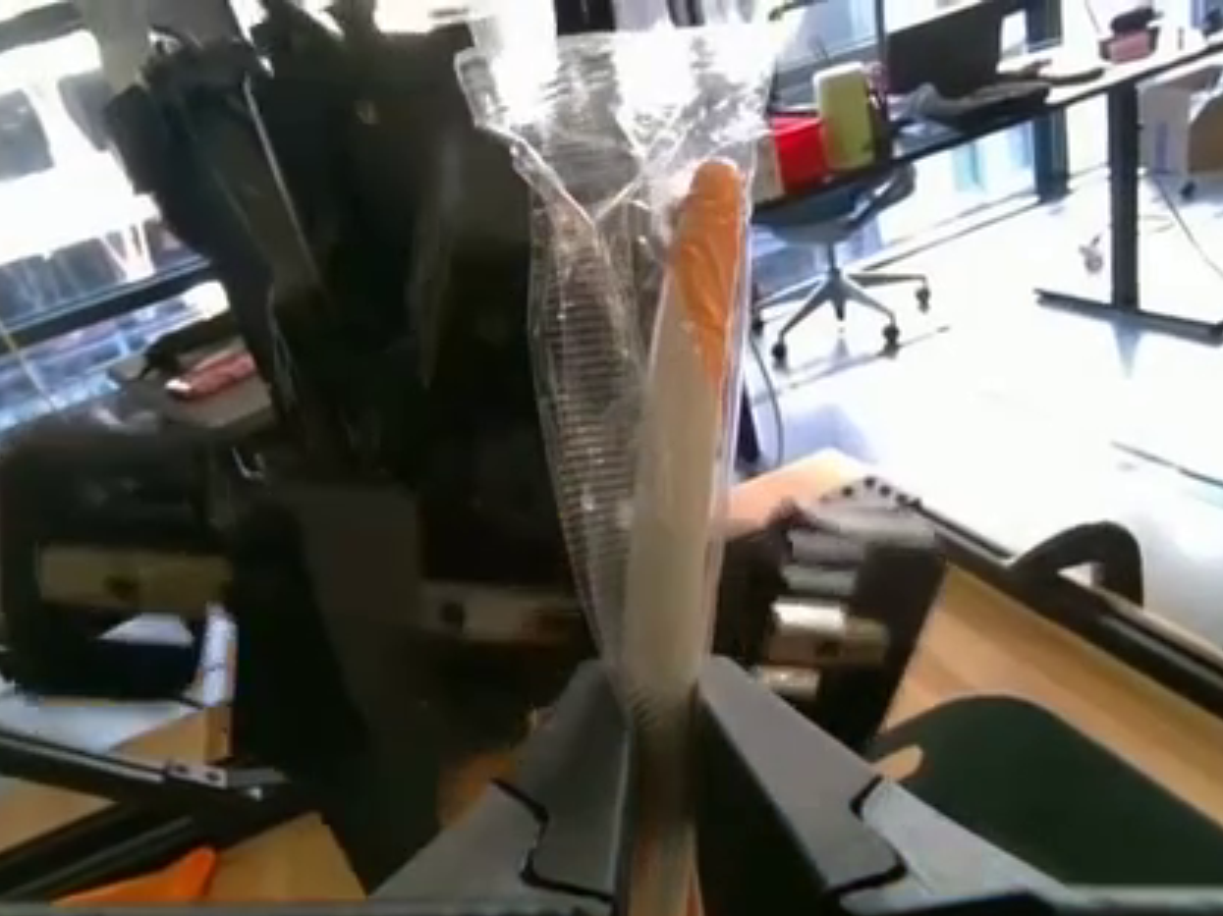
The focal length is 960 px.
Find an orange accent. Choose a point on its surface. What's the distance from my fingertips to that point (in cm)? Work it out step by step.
Where the fingertips would meet: at (669, 692), depth ~ 10.9 cm
Orange accent: at (711, 234), depth ~ 9.5 cm
Ahead = object depth - fingertip depth = 9.5 - 10.9 = -1.4 cm
Right of the fingertips ~ 0.3 cm
Down from the fingertips ~ -4.8 cm
Total distance = sqrt(ahead**2 + right**2 + down**2) = sqrt((-1.4)**2 + 0.3**2 + (-4.8)**2) = 5.0 cm
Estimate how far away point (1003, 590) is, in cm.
61.6
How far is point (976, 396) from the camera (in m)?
2.789
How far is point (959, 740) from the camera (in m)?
0.434
